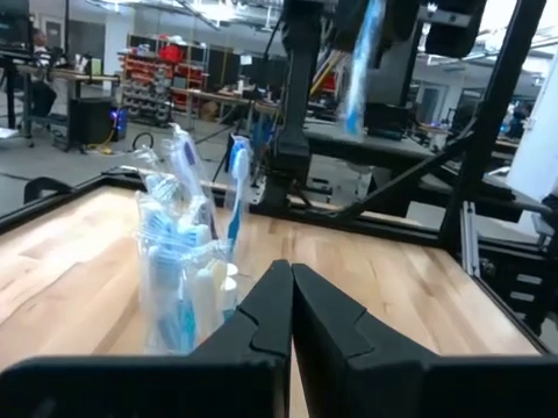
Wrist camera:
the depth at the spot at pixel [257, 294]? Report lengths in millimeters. Estimated at 83 mm.
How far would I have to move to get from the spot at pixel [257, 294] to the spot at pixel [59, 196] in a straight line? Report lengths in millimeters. My estimate is 595 mm.
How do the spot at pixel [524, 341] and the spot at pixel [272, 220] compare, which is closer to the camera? The spot at pixel [524, 341] is closer.
